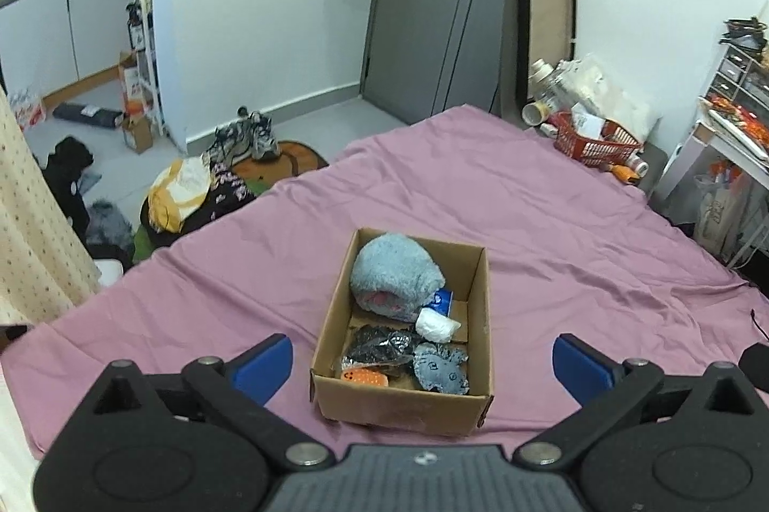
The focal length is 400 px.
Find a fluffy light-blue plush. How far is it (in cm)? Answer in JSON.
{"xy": [396, 277], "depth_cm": 39.2}
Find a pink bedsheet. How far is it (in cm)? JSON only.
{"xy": [584, 260], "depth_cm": 57.7}
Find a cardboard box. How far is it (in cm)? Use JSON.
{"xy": [400, 405], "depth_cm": 30.6}
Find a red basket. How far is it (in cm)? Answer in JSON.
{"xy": [619, 145], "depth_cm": 79.2}
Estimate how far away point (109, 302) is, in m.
0.38
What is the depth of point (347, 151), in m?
0.69
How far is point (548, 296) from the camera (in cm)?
51.2
